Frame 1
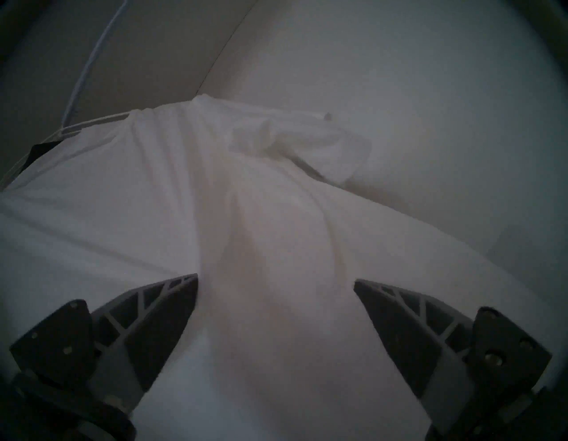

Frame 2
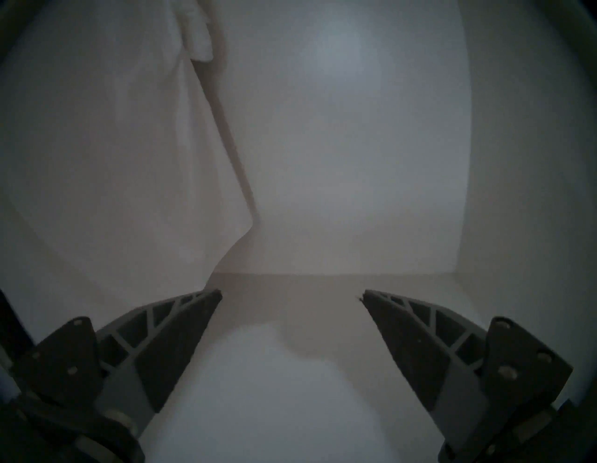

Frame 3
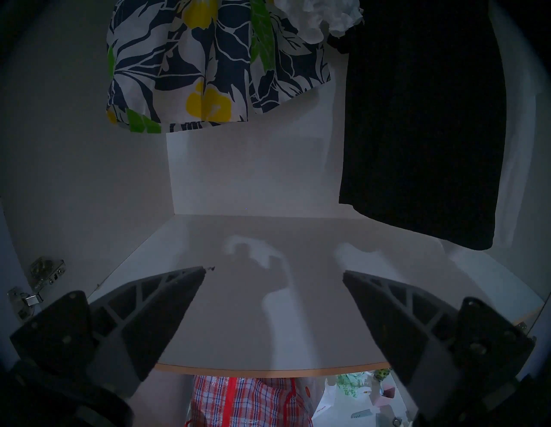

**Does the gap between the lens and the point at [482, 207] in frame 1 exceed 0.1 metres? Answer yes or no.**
yes

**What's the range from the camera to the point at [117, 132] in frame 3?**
about 0.428 metres

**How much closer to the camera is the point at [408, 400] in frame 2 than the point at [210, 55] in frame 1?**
0.211 metres

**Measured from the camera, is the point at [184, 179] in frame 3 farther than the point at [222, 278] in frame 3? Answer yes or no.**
yes

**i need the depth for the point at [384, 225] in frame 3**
about 0.721 metres

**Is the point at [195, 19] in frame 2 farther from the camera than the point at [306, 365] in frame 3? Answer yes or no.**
yes

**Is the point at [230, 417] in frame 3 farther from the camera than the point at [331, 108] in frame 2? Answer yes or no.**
yes

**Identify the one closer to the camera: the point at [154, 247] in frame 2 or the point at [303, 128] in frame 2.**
the point at [154, 247] in frame 2

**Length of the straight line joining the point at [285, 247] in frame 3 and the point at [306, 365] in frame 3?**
about 0.319 metres

